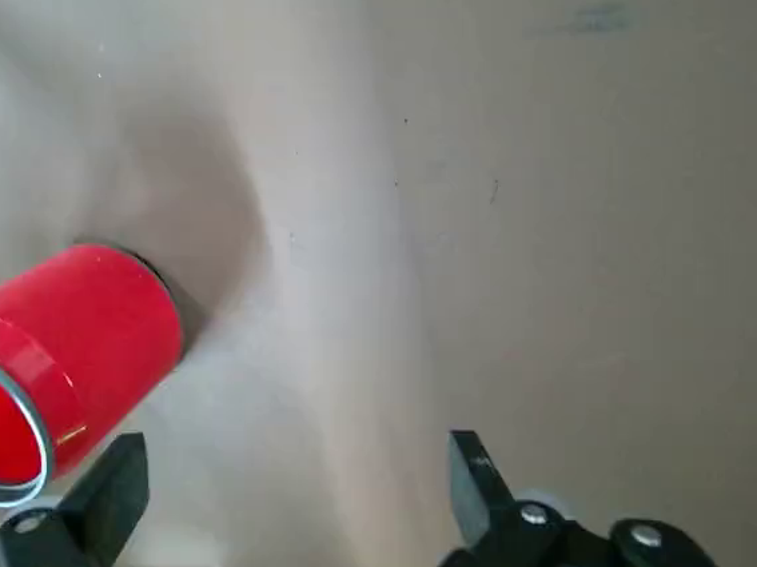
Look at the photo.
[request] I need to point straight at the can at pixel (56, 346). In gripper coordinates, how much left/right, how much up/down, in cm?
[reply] Left: 21.8 cm, down: 5.1 cm.
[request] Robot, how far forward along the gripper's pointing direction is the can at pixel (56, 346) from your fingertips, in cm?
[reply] About 26.2 cm.
